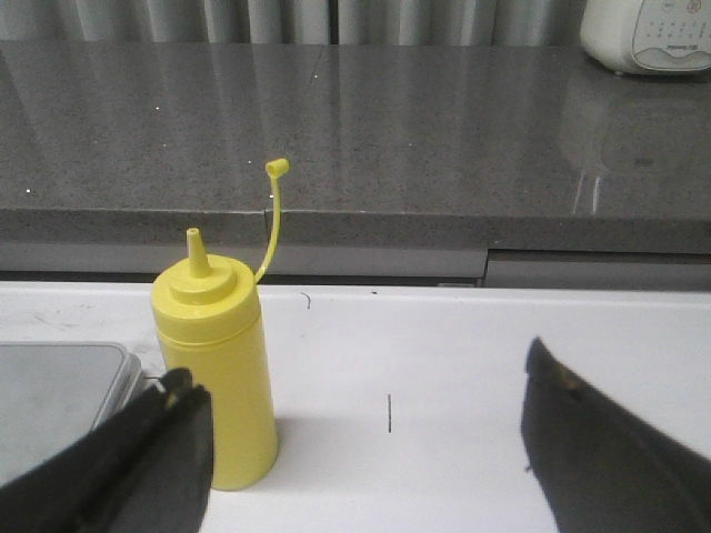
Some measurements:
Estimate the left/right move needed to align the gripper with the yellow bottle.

Close to 8.6 cm left.

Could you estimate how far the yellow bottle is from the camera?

About 30.6 cm from the camera.

